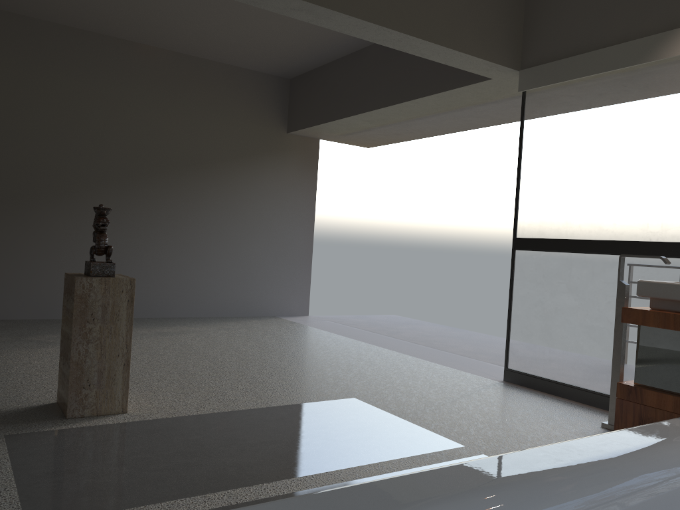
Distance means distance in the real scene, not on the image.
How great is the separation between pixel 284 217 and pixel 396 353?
2.80 m

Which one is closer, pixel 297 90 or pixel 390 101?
pixel 390 101

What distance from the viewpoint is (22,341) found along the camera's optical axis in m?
4.75

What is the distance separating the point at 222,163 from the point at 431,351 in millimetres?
3328

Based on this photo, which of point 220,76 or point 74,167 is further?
point 220,76

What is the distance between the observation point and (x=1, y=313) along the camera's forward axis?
5782mm

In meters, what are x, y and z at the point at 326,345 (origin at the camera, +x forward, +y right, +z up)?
(5.50, -0.13, -0.90)

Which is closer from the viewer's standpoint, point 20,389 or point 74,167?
point 20,389

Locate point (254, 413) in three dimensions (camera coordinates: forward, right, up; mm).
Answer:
(3186, -462, -889)

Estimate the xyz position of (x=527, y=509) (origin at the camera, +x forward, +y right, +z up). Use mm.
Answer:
(1067, 340, -472)

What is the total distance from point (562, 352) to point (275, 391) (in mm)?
7664

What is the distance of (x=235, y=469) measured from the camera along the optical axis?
239cm

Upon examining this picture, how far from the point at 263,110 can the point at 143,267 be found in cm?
239

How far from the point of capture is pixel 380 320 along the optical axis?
7722 mm

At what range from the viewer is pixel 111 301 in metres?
2.98

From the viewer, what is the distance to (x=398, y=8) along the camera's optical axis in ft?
12.2

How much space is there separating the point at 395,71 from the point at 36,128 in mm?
3609

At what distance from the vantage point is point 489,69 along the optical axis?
4363 mm

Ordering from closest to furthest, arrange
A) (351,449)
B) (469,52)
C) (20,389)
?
(351,449) < (20,389) < (469,52)

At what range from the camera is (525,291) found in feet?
23.2

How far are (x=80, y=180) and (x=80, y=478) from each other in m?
4.56

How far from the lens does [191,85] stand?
6.74m

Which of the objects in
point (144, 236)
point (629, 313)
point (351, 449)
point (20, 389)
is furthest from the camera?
point (144, 236)
